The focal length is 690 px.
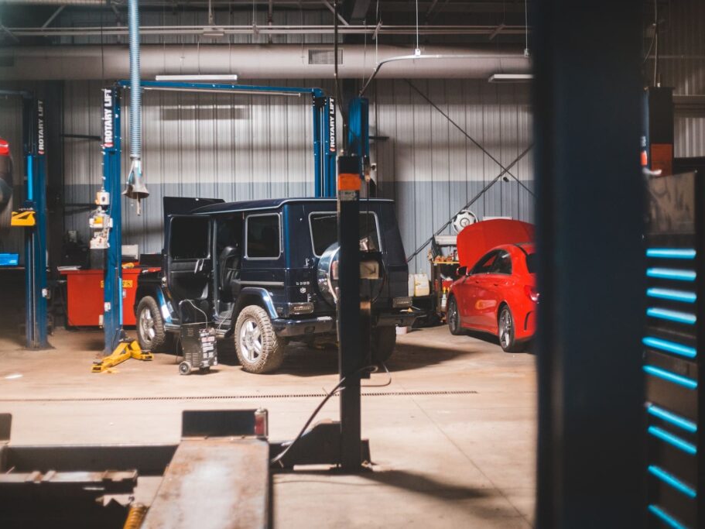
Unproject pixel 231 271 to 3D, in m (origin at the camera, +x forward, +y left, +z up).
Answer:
(9.16, 1.62, -0.09)

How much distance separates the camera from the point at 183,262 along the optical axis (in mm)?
9377

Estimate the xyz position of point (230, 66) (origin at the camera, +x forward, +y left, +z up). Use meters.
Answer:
(13.18, 2.35, 3.80)

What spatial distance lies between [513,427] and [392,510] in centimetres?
214

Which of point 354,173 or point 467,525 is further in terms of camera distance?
point 354,173

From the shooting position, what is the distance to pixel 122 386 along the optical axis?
767 cm

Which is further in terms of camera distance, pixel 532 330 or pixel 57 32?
pixel 57 32

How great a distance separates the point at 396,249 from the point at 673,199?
640 centimetres

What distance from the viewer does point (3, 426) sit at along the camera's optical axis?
4307 mm

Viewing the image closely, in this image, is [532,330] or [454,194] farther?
[454,194]

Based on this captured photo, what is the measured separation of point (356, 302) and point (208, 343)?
4220 mm

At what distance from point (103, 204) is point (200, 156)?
598 cm

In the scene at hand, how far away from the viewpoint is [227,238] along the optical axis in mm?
9382

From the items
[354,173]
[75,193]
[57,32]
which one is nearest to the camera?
[354,173]

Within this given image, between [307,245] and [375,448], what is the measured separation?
3299mm

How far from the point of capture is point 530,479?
4312mm

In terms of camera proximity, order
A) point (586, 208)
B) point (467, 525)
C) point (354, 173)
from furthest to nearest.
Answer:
point (354, 173), point (467, 525), point (586, 208)

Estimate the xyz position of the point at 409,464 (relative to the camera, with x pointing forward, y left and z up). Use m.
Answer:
(4.68, -0.39, -1.36)

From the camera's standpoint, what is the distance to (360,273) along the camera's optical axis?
4.70m

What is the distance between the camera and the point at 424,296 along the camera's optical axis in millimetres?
13452

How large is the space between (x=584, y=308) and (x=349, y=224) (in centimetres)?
303

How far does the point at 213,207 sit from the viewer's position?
361 inches

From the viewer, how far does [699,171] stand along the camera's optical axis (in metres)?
2.08
